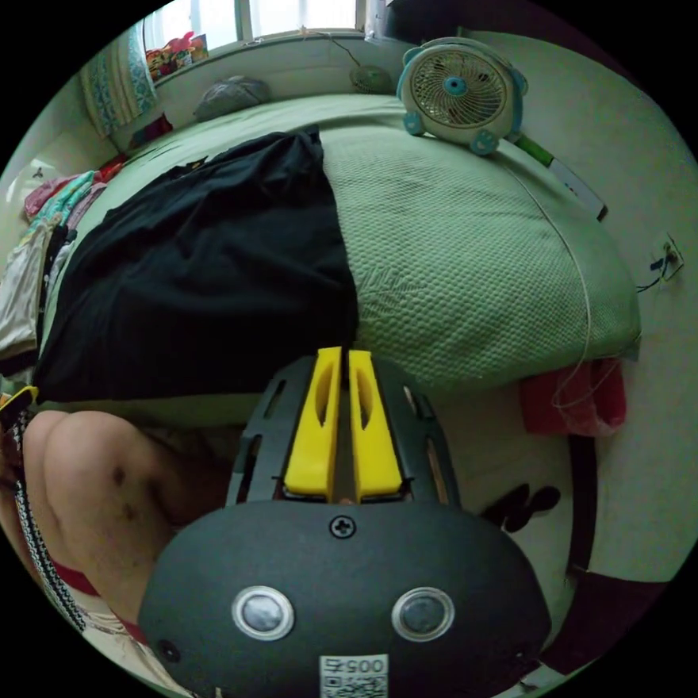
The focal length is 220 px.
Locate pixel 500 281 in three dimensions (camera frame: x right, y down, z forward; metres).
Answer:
(0.165, -0.075, 0.206)

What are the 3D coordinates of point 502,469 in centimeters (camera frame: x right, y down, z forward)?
(52.1, 39.8, 57.9)

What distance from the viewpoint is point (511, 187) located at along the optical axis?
28.1 cm

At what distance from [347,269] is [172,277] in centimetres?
19.6

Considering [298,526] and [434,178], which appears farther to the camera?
[434,178]

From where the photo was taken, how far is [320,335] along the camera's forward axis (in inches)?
7.27

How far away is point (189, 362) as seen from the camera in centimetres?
18.8

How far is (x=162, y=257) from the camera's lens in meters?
0.211

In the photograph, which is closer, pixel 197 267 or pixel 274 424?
pixel 274 424

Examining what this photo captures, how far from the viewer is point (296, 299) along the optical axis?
186 millimetres

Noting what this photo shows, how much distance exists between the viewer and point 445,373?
20.6cm

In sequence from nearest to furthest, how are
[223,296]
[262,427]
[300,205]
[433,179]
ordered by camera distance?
[262,427]
[223,296]
[300,205]
[433,179]

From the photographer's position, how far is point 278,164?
23.2 cm

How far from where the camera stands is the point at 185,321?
18.3 centimetres

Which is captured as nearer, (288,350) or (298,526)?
(298,526)

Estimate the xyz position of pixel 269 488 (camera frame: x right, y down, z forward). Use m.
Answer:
(-0.024, 0.041, 0.055)

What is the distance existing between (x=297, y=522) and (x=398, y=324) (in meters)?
0.173

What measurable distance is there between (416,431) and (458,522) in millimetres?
35

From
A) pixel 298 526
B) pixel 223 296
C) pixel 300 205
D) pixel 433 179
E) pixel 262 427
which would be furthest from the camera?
pixel 433 179

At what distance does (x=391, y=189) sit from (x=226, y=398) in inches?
12.67

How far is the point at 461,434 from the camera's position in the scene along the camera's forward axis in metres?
0.624

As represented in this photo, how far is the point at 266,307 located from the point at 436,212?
0.236 metres

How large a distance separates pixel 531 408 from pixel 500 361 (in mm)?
630
